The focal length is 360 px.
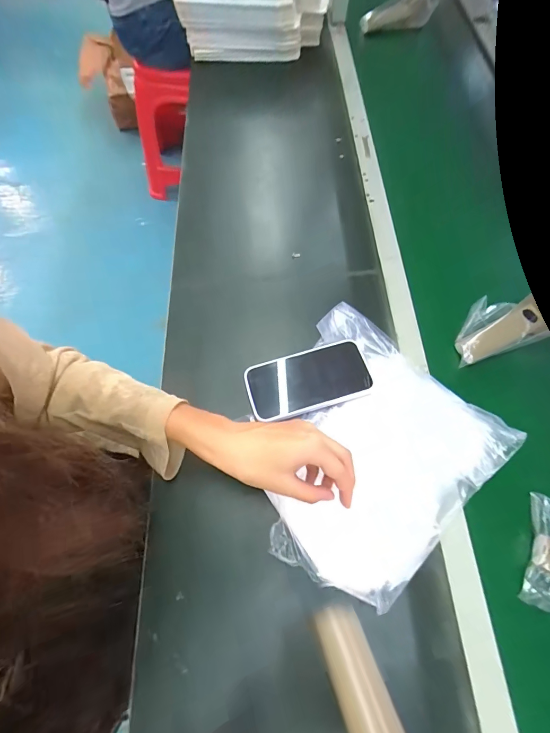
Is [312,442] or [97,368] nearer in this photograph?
[312,442]

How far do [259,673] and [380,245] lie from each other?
56.6cm

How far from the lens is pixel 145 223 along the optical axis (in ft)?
5.23

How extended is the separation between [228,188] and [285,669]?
2.466ft

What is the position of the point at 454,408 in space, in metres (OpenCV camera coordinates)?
(0.201, 0.047, 0.399)

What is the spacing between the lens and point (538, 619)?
0.74 m

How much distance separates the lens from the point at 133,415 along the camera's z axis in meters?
0.34

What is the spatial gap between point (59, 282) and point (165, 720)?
1.85m

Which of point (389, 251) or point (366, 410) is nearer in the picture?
point (366, 410)

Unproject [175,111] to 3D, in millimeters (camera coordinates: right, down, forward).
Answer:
(-374, -961, 1341)

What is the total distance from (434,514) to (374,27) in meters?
0.98

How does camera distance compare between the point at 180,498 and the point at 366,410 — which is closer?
the point at 366,410

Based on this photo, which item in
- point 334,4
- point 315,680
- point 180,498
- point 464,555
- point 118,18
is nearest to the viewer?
point 464,555

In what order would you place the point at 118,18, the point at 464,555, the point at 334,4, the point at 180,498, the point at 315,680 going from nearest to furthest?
1. the point at 464,555
2. the point at 315,680
3. the point at 180,498
4. the point at 334,4
5. the point at 118,18

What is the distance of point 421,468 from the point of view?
15.75 inches

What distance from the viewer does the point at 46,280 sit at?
1748 mm

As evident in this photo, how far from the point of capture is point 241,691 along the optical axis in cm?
39.6

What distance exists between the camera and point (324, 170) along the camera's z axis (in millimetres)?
619

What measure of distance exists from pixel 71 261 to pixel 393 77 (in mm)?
1542

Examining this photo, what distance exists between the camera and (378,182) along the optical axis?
593 mm

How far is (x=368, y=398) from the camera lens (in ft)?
1.41

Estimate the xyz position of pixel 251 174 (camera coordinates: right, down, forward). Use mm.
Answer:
(-46, -365, 678)

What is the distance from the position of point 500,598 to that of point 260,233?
0.94 meters
